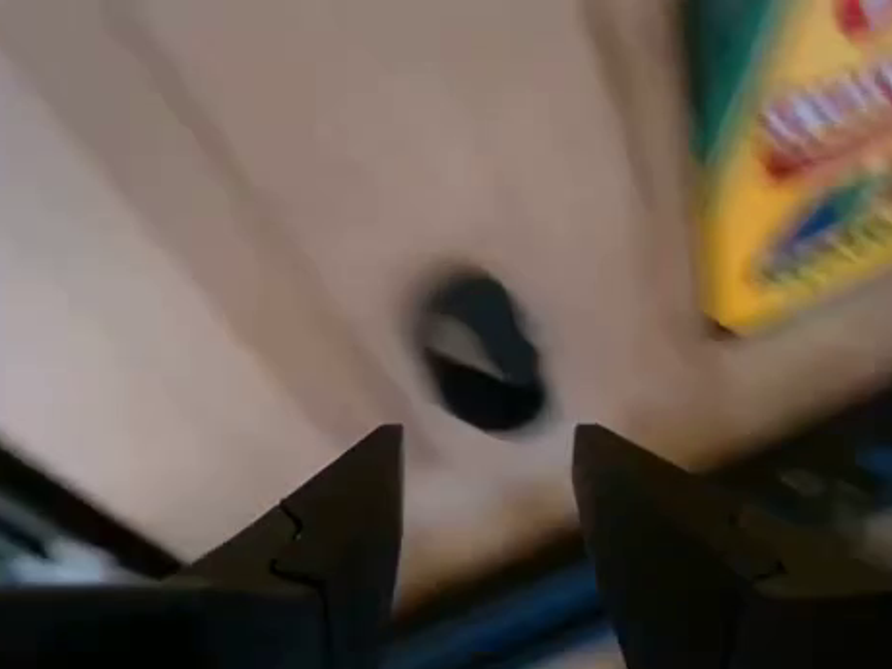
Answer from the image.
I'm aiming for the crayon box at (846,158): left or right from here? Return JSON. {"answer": "right"}
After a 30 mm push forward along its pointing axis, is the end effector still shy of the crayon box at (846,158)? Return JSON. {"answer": true}
